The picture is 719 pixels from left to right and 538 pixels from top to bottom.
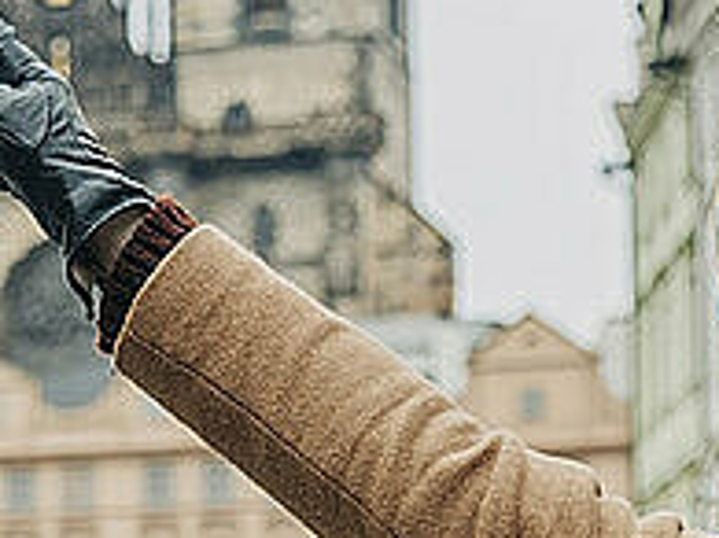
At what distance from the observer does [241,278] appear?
1842 mm

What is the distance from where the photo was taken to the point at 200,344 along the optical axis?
1843 mm

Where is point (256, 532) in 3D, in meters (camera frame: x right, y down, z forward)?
(-2.09, 5.33, 64.21)

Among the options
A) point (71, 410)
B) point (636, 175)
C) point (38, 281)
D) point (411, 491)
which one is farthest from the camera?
point (38, 281)

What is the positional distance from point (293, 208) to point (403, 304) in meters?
3.67

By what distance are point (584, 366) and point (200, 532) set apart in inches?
344

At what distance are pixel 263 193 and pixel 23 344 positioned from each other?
24.2ft

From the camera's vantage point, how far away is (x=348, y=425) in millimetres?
1827

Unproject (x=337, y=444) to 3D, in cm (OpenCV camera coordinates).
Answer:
(-1, 10, 183)

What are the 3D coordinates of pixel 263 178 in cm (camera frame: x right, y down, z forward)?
(-242, -229, 7998)

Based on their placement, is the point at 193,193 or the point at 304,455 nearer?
the point at 304,455

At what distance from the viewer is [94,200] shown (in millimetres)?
1854

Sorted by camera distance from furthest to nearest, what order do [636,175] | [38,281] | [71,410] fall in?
1. [38,281]
2. [71,410]
3. [636,175]

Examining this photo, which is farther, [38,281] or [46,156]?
[38,281]

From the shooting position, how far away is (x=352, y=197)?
78.3 metres

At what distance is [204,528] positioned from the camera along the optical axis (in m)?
64.2

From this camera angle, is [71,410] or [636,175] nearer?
[636,175]

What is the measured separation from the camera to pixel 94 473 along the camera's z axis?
64.3 meters

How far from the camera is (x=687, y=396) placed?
33.0 meters

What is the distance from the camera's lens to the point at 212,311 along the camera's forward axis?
1841mm

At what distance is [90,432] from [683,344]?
107ft

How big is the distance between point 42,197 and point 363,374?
216 mm

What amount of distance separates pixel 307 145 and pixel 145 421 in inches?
618
